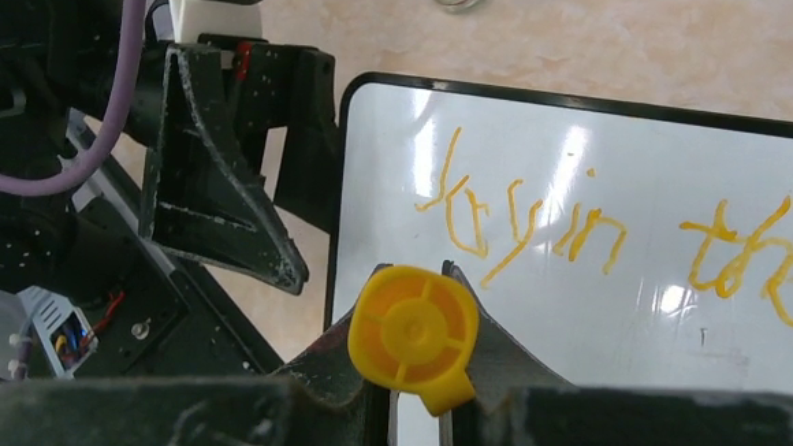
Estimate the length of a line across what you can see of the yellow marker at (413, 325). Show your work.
Physical span ~ 1.7 cm
Edges: (411, 392), (416, 269)
Span in pixels = sqrt((416 - 411)**2 + (392 - 269)**2) = 123 px
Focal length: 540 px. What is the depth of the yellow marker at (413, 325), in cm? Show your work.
Distance from the camera = focal length * physical span / span in pixels = 540 * 1.7 / 123 = 7.5 cm
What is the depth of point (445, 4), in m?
0.483
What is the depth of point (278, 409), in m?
0.036
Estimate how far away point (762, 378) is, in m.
0.199
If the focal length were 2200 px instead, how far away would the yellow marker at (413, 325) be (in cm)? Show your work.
Distance from the camera = focal length * physical span / span in pixels = 2200 * 1.7 / 123 = 30.4 cm
